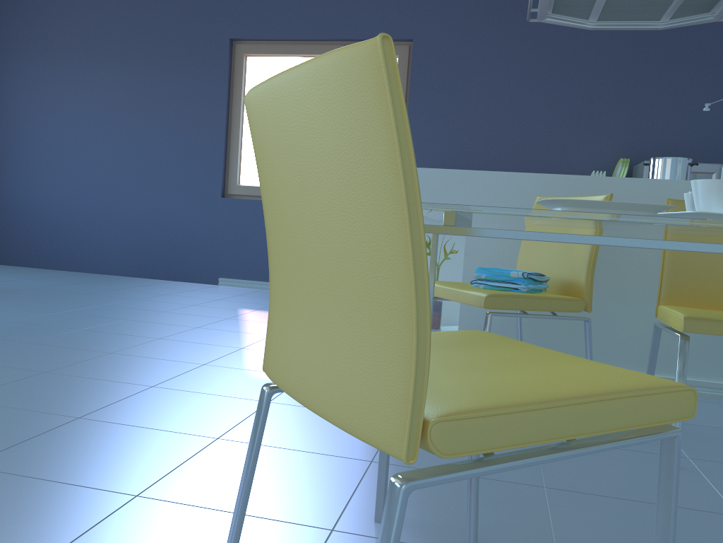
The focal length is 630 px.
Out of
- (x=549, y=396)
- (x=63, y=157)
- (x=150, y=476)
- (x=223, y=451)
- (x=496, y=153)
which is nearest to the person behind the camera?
(x=549, y=396)

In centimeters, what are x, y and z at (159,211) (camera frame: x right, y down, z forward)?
(-167, -50, 520)

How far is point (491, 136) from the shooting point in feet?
15.1

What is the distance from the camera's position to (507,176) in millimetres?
2454

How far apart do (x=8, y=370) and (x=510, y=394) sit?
1.92 meters

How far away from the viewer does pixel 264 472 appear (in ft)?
4.44

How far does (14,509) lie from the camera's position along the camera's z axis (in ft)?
3.65

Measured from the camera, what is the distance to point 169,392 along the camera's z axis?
1.92m

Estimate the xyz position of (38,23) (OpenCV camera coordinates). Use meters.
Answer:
(-2.76, -2.12, 5.35)

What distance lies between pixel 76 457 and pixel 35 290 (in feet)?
10.1

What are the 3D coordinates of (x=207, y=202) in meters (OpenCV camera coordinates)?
(-1.25, -0.56, 5.10)

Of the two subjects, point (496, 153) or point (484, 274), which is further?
point (496, 153)

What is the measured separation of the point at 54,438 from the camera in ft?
4.81

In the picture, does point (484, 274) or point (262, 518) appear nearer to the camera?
point (262, 518)

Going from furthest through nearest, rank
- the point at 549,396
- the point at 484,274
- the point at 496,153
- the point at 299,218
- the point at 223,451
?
the point at 496,153 → the point at 484,274 → the point at 223,451 → the point at 299,218 → the point at 549,396

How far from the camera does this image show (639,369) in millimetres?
2384

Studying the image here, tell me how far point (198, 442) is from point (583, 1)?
7.82ft

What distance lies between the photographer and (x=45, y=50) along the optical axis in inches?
211

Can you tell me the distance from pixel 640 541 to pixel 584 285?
91cm

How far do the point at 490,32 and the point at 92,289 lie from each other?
11.0 feet

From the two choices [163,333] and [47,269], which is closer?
[163,333]

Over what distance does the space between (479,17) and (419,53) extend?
491mm

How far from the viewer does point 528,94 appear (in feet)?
14.8
